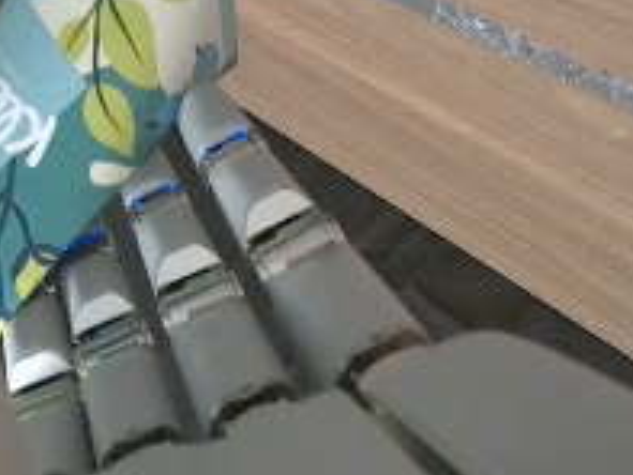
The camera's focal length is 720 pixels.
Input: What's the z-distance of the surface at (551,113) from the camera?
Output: 416 mm or so.
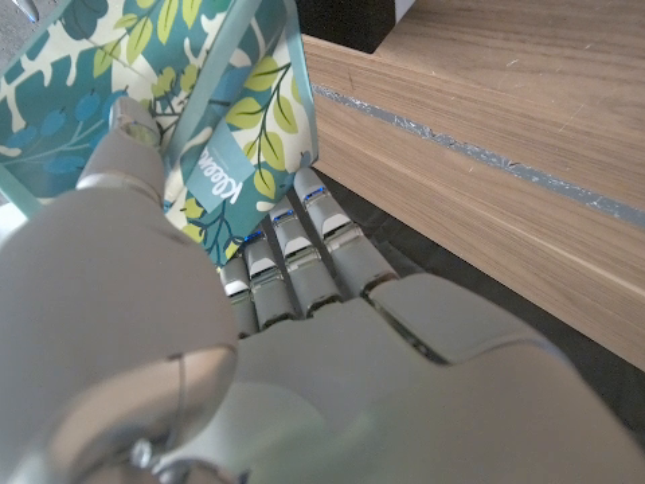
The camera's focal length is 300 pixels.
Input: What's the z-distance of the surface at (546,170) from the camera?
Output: 301 mm or so.
